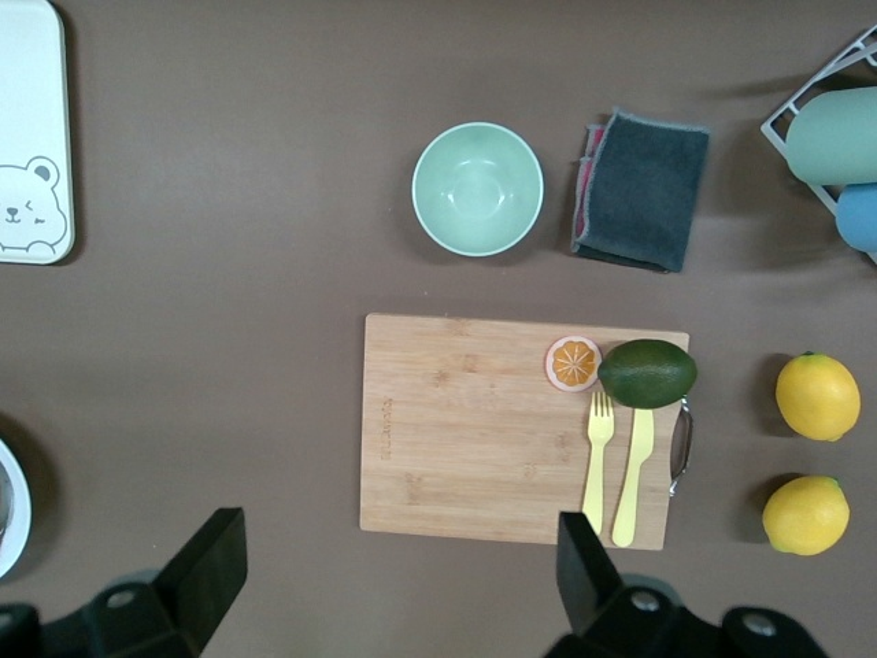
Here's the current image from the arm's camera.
(1) In the photo, does the board at [480, 425] appear to the left of the hand?
Solution: No
(2) How far away along the pointing direction is the board at [480, 425] from the gripper fingertips? Tell me briefly.
Solution: I'd say 15.1 inches.
